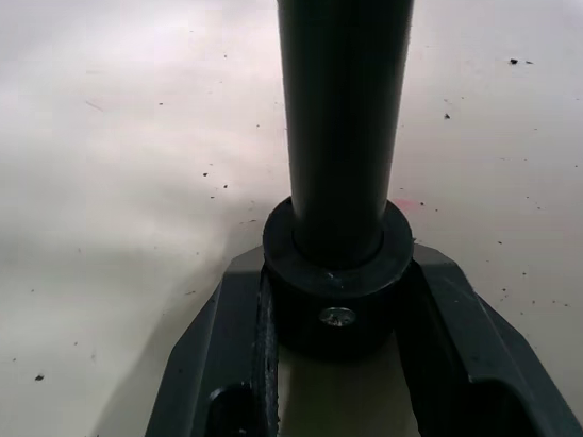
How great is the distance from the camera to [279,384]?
0.09 m

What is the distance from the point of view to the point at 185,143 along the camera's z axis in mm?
135

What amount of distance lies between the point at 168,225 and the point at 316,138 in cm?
6.8

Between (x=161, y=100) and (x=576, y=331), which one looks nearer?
(x=576, y=331)

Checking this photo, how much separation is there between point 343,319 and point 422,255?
0.02 m

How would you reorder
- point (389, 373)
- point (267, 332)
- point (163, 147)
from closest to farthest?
1. point (267, 332)
2. point (389, 373)
3. point (163, 147)

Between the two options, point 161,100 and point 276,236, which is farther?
point 161,100

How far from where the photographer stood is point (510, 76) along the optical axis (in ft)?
0.56

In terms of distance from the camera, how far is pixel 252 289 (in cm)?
7.1

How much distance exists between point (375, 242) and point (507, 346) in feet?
0.08

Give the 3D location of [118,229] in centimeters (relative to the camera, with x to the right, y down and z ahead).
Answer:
(-4.7, 0.3, 11.4)

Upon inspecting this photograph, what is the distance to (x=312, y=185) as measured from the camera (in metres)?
0.07

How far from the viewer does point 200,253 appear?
109 mm

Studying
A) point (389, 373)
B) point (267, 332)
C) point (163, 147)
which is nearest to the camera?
point (267, 332)

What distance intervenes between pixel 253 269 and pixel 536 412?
0.05 metres

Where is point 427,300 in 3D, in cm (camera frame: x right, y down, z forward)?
(2.2, 1.3, 6.9)

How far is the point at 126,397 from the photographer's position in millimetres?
86

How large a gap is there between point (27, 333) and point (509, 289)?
114 millimetres

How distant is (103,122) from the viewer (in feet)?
0.46

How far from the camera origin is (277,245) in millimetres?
78

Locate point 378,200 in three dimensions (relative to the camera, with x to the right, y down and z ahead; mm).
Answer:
(14, -3, 68)

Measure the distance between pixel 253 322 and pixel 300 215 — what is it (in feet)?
0.06

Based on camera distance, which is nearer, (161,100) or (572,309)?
(572,309)
